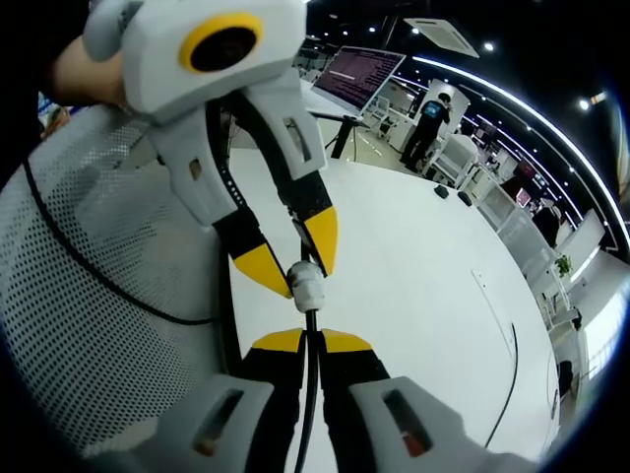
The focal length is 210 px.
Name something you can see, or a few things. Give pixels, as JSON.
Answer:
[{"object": "black cable", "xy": [308, 403]}]

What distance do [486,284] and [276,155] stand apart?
2.110ft

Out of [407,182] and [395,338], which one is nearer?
[395,338]

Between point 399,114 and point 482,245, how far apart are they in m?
4.27

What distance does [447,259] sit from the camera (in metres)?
0.44

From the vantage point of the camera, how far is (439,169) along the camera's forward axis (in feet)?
7.59

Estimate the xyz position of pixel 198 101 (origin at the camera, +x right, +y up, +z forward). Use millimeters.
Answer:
(-48, 57, 62)

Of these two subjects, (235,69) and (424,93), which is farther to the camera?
(424,93)

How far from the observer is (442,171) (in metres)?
2.29

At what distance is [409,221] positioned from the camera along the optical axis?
0.50 metres

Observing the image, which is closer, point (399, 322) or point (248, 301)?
point (248, 301)

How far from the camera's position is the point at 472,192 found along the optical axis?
3.69m

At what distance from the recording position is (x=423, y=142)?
295.8 centimetres

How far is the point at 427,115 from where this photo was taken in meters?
2.67

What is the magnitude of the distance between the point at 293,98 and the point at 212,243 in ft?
0.81

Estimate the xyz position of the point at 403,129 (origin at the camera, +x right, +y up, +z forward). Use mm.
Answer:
(1846, 2288, 3646)

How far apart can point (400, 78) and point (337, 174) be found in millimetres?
6372

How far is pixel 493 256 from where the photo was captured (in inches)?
22.94
